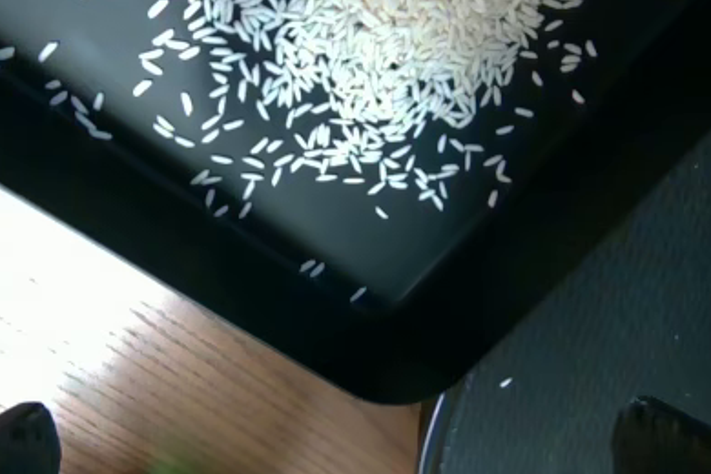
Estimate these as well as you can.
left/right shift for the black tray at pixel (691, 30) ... right by 11.2 cm
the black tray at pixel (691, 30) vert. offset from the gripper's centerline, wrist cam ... up by 4.5 cm
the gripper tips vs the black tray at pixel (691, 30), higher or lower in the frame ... lower
